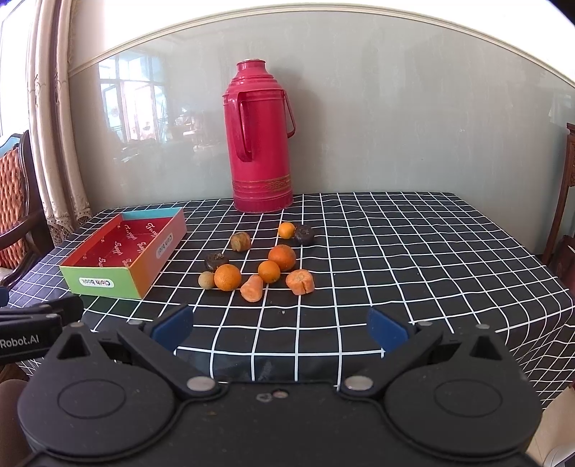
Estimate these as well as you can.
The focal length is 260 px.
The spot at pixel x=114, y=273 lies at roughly 32.6 centimeters from the camera.
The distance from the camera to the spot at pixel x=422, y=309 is 29.2 centimeters.
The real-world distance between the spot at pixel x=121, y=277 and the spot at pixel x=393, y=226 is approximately 49.4 centimeters.
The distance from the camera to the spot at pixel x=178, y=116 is 65.9 centimeters.
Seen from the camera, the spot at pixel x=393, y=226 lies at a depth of 50.6 centimeters.
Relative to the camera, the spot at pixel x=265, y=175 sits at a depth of 57.9 centimeters.
